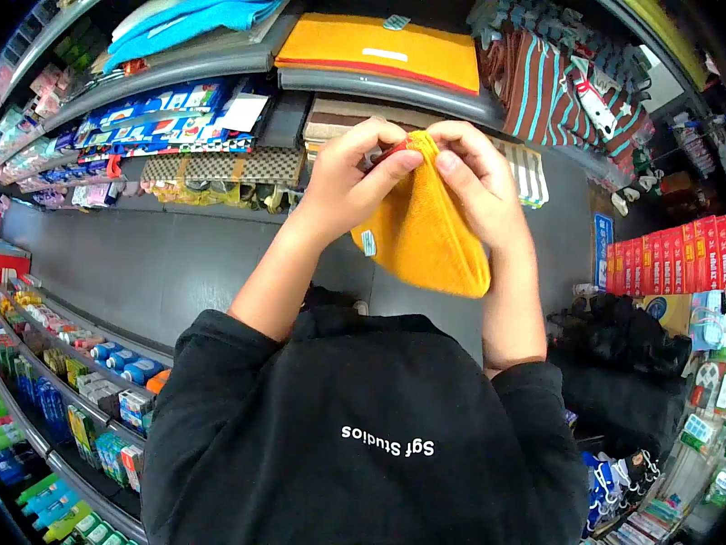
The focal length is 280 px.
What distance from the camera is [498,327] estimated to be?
29.2 cm

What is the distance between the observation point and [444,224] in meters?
0.226

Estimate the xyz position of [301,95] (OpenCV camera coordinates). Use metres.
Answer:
(-0.156, -0.451, 0.596)

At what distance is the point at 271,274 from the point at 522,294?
10.19 inches

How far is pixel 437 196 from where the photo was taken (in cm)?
20.9

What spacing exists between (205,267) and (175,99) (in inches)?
51.57

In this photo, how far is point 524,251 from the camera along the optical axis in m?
0.228

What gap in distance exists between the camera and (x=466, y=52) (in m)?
0.379

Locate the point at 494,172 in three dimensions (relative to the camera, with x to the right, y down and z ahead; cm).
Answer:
(10.4, -7.9, 19.3)

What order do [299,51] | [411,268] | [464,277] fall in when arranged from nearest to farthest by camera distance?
[464,277]
[411,268]
[299,51]

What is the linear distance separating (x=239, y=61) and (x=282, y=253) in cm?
37.6

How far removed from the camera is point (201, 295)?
154.6 cm

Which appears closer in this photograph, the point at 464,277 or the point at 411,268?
the point at 464,277

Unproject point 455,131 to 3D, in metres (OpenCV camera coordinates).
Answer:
(0.073, -0.112, 0.193)

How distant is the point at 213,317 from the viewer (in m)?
0.274

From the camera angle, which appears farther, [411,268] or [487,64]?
[487,64]

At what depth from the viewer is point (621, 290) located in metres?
1.320

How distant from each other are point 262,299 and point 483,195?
0.745 ft

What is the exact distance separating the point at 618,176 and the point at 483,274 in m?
2.539

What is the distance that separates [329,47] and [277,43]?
9.0 centimetres

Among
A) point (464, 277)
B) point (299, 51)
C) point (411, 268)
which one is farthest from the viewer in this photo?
point (299, 51)

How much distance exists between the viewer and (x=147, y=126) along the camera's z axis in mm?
538

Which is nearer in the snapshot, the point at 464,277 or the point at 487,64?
the point at 464,277
